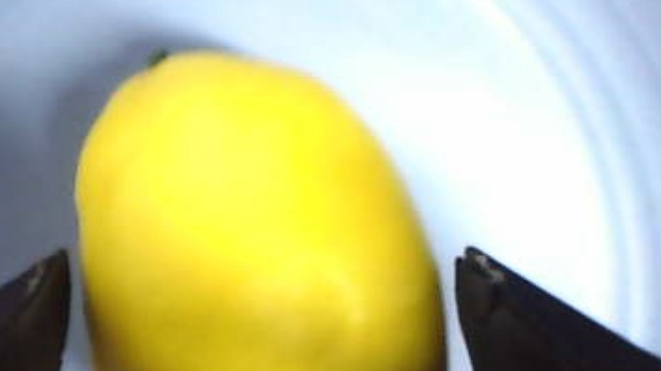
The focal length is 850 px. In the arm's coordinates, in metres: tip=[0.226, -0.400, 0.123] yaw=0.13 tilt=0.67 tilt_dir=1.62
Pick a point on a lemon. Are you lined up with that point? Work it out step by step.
Lemon: at (254, 295)
Going straight down, the gripper lands at: (273, 310)
Error right in the picture ≈ -0.004 m
Error up in the picture ≈ 0.001 m
Picture right, in the arm's axes = (cos(yaw), sin(yaw)) = (cos(0.13), sin(0.13)) = (0.992, 0.130)
Picture up, in the arm's axes = (-sin(yaw), cos(yaw)) = (-0.130, 0.992)
Move = error right × picture right + error up × picture up = -0.004 × (0.992, 0.130) + 0.001 × (-0.130, 0.992) = (-0.004, 0.000) m
Goal = tip + move = (0.226, -0.400) + (-0.004, 0.000) = (0.222, -0.400) m
Length of the move = √((-0.004)² + 0.000²) = 0.004 m
Lined up (within 0.02 m)? 0.004 < 0.02, so yes
